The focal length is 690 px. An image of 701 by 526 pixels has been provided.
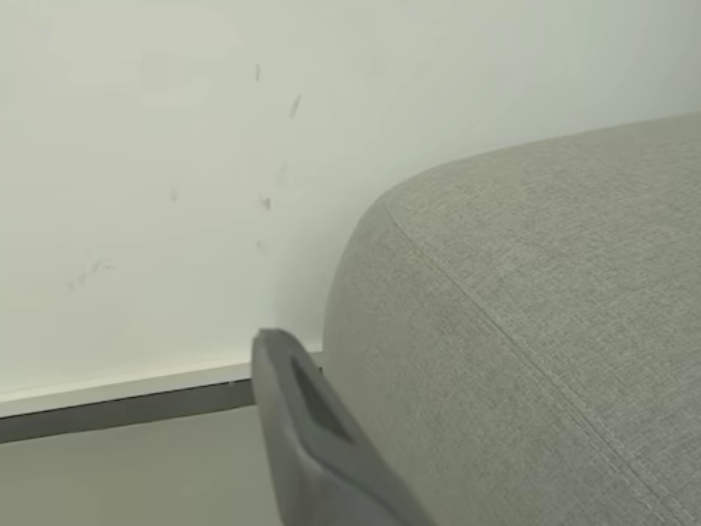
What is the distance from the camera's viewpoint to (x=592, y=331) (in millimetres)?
362

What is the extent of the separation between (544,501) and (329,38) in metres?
0.45

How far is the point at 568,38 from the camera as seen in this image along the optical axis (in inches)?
28.19

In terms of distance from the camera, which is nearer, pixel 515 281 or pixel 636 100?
pixel 515 281

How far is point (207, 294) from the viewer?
2.360 feet

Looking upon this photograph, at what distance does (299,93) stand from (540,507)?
0.44 m

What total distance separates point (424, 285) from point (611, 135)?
20.0cm

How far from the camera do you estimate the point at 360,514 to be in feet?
0.26

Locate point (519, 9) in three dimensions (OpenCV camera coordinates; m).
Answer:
(0.140, -0.221, 0.689)

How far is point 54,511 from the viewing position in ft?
2.12

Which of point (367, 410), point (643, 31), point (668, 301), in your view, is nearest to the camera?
point (668, 301)

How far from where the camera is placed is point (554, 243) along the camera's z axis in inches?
16.78

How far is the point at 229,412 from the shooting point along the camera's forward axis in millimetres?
791

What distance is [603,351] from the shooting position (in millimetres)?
350

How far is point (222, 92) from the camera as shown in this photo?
2.079 feet

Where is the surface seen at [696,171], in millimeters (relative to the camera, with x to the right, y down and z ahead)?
(193, -51, 472)

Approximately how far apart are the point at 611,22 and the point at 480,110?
129mm

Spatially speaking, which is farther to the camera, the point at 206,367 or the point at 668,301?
the point at 206,367

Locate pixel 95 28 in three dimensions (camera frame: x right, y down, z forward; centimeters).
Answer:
(-21.4, -20.5, 57.4)

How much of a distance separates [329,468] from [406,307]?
376 millimetres

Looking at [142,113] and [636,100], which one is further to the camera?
[636,100]

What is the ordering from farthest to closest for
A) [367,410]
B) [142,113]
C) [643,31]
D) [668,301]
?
[643,31], [142,113], [367,410], [668,301]

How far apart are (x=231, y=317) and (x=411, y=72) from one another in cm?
29.4
